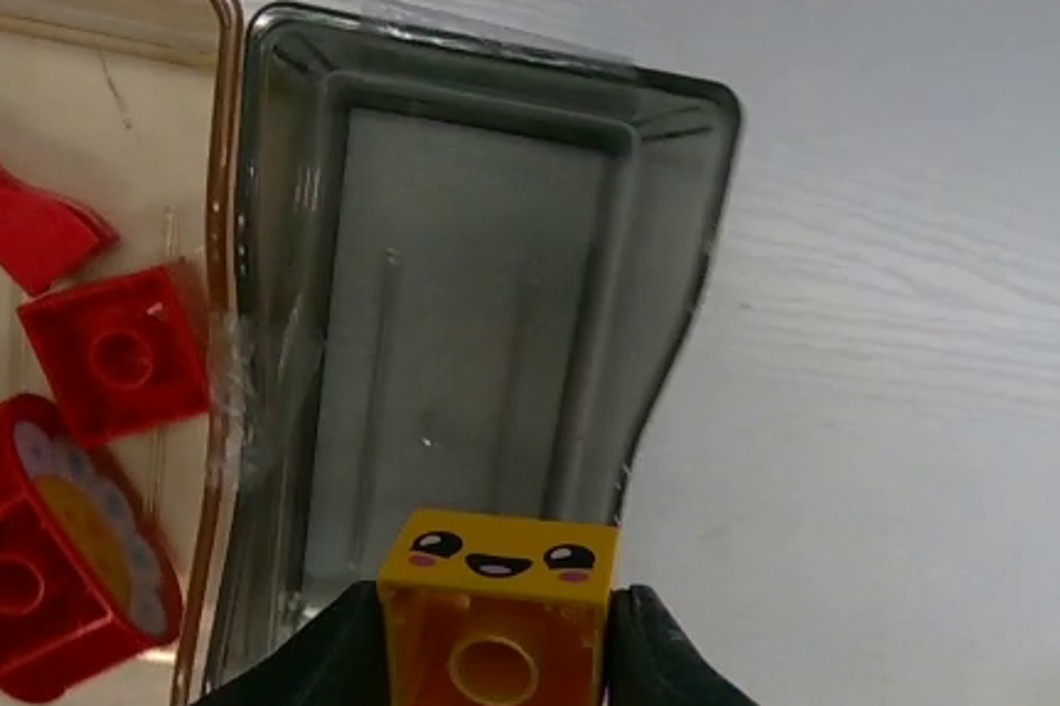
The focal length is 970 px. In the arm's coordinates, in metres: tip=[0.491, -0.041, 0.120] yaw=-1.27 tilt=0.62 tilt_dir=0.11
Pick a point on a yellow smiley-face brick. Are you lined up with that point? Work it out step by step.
Yellow smiley-face brick: pixel (502, 638)
Going straight down, the gripper lands at: (488, 606)
Error right in the picture ~ 0.001 m
Error up in the picture ~ 0.002 m
Picture right, in the arm's axes = (cos(yaw), sin(yaw)) = (cos(-1.27), sin(-1.27)) = (0.296, -0.955)
Picture up, in the arm's axes = (-sin(yaw), cos(yaw)) = (0.955, 0.296)
Move = error right * picture right + error up * picture up = 0.001 * (0.296, -0.955) + 0.002 * (0.955, 0.296) = (0.002, 0.000) m
New position = tip + move = (0.491, -0.041) + (0.002, 0.000) = (0.493, -0.041) m
Distance to move = sqrt(0.002**2 + 0.000**2) = 0.002 m
Lined up (within 0.02 m)? 0.002 < 0.02, so yes
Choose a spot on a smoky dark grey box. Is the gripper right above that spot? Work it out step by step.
Smoky dark grey box: pixel (448, 335)
Going straight down, the gripper lands at: (488, 606)
Error right in the picture ~ -0.001 m
Error up in the picture ~ 0.032 m
Picture right, in the arm's axes = (cos(yaw), sin(yaw)) = (cos(-1.27), sin(-1.27)) = (0.296, -0.955)
Picture up, in the arm's axes = (-sin(yaw), cos(yaw)) = (0.955, 0.296)
Move = error right * picture right + error up * picture up = -0.001 * (0.296, -0.955) + 0.032 * (0.955, 0.296) = (0.030, 0.010) m
New position = tip + move = (0.491, -0.041) + (0.030, 0.010) = (0.521, -0.031) m
Distance to move = sqrt(0.030**2 + 0.010**2) = 0.032 m
Lined up (within 0.02 m)? 0.032 >= 0.02, so no
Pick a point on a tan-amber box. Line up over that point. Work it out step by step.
Tan-amber box: pixel (20, 40)
Going straight down, the gripper lands at: (488, 606)
Error right in the picture ~ -0.088 m
Error up in the picture ~ 0.093 m
Picture right, in the arm's axes = (cos(yaw), sin(yaw)) = (cos(-1.27), sin(-1.27)) = (0.296, -0.955)
Picture up, in the arm's axes = (-sin(yaw), cos(yaw)) = (0.955, 0.296)
Move = error right * picture right + error up * picture up = -0.088 * (0.296, -0.955) + 0.093 * (0.955, 0.296) = (0.063, 0.112) m
New position = tip + move = (0.491, -0.041) + (0.063, 0.112) = (0.554, 0.071) m
Distance to move = sqrt(0.063**2 + 0.112**2) = 0.129 m
Lined up to begin with (within 0.02 m)? 0.129 >= 0.02, so no
